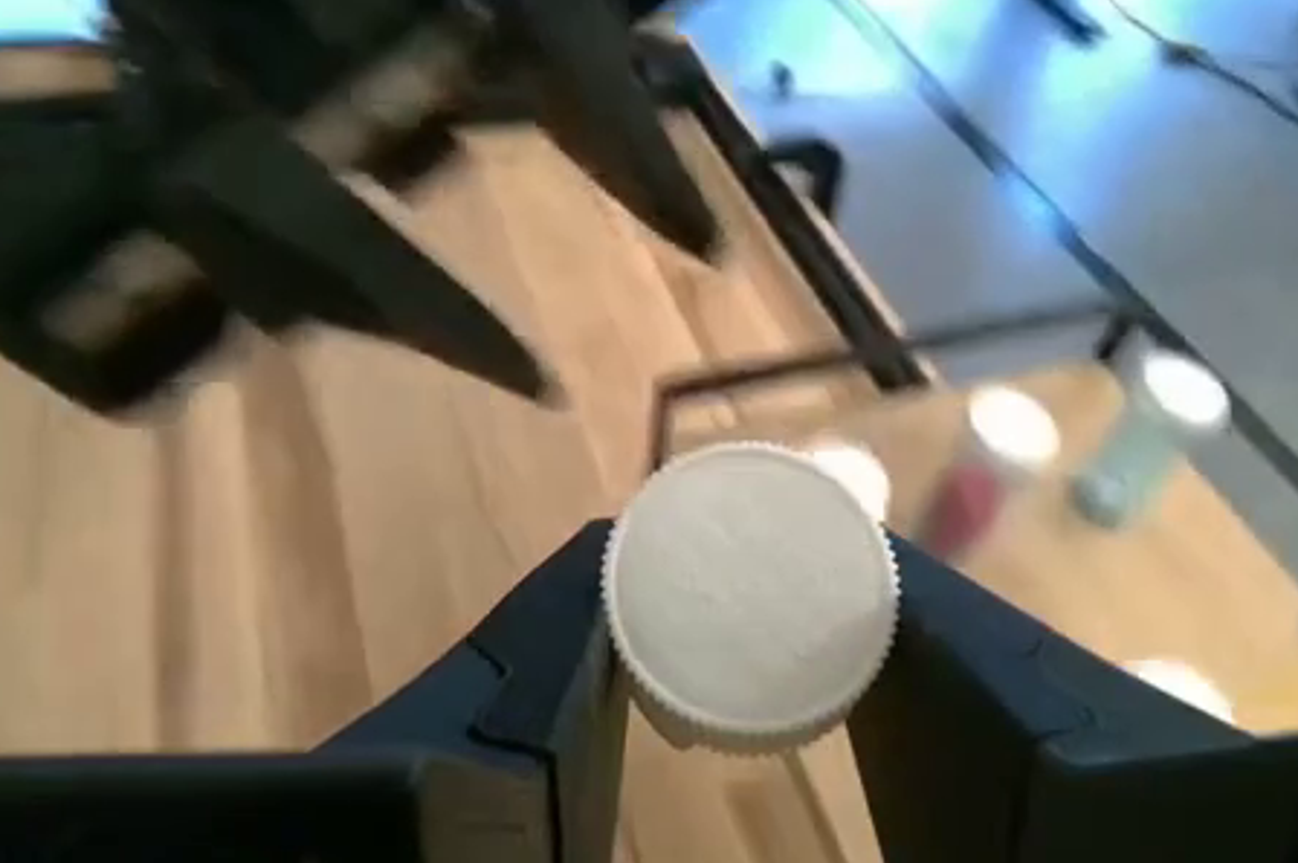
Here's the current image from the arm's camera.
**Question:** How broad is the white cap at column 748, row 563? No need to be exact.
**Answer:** 1 inch

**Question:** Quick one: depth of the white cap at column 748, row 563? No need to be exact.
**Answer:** 3 inches

